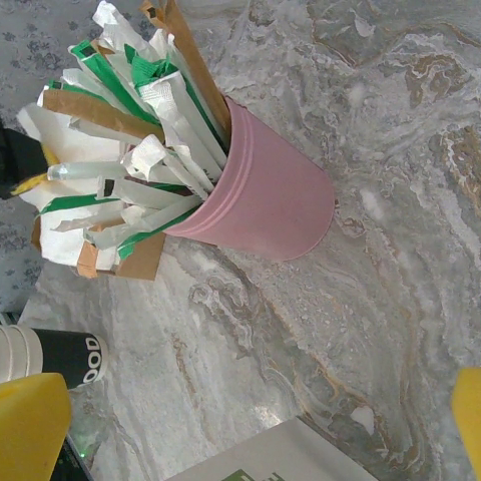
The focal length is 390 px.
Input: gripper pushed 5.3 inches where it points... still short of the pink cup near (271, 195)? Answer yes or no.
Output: yes
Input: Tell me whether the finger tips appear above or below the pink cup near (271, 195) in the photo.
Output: below
